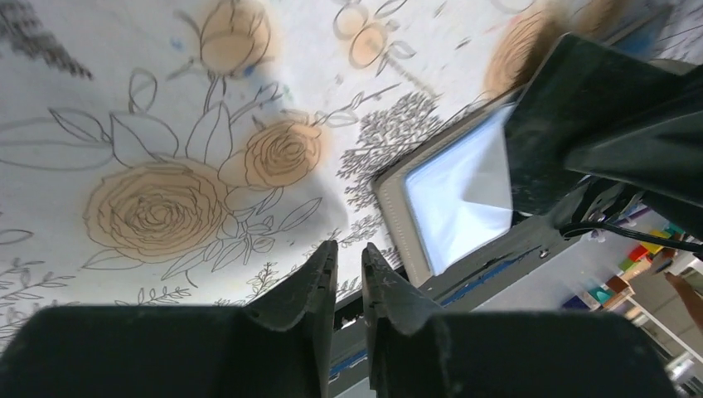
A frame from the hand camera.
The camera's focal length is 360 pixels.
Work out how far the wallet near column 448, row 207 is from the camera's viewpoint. about 6.9 inches
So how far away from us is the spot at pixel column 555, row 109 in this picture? about 6.0 inches
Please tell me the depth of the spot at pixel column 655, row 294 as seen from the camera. about 143.7 inches
